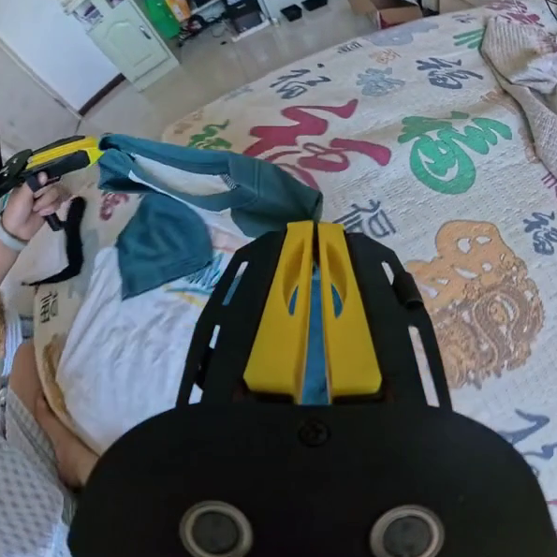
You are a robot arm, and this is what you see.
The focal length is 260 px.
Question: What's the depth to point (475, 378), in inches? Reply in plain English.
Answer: The depth of point (475, 378) is 8 in.

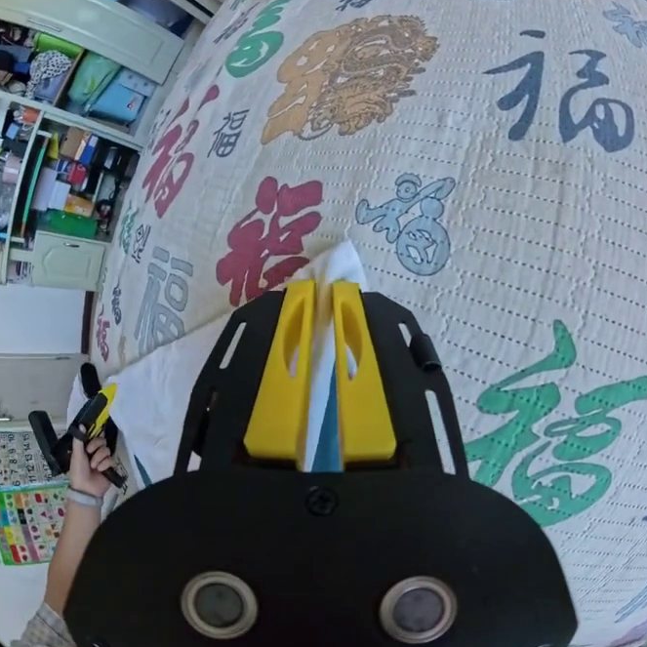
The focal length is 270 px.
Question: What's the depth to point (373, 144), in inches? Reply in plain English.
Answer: The depth of point (373, 144) is 6 in.

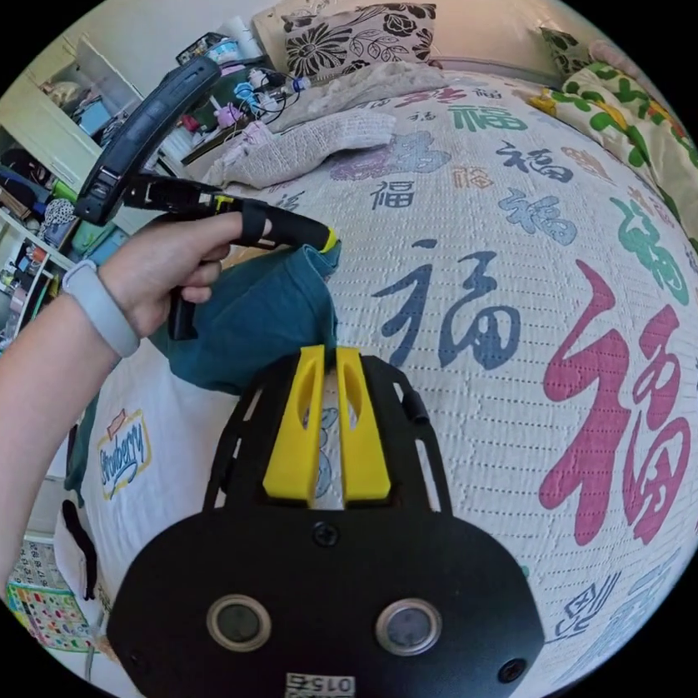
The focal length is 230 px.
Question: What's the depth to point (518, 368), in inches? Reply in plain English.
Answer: The depth of point (518, 368) is 5 in.

